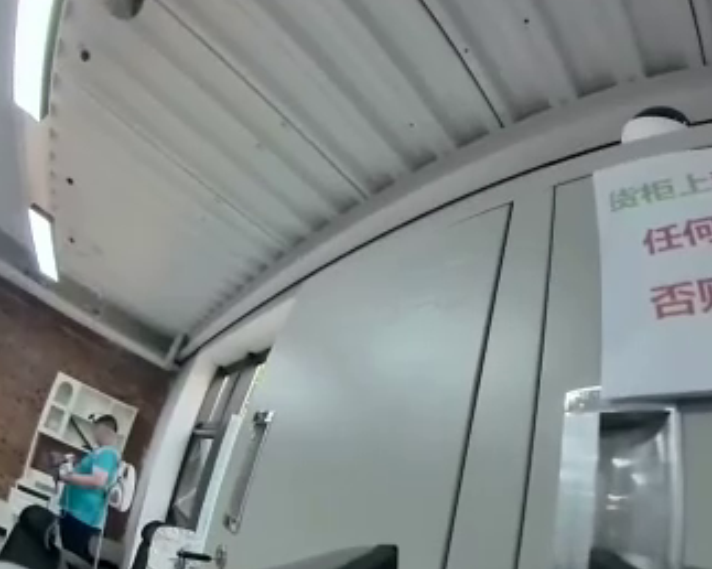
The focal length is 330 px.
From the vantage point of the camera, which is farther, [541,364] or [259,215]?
[259,215]

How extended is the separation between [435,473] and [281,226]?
2076mm

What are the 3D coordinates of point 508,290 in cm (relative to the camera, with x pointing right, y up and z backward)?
(7.8, 0.0, -16.6)

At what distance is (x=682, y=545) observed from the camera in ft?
0.135

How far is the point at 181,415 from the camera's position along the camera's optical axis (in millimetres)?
3424

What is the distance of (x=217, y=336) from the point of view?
10.814ft

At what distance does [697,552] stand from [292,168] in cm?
186.3

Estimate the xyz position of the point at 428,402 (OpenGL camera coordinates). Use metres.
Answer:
(0.034, -0.058, -0.158)

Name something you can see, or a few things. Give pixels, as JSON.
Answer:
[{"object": "clear upright handle", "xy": [622, 530]}]

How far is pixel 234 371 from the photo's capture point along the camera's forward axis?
11.241 ft

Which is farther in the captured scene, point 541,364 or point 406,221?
point 406,221

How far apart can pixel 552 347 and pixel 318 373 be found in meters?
0.189

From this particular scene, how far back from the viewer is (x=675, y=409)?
6.7 centimetres

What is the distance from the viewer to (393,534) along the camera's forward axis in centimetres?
12.3

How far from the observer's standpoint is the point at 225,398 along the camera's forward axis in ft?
10.634

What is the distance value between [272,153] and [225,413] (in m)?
2.214

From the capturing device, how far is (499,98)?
3.661ft

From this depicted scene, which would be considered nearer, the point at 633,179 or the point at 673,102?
the point at 633,179
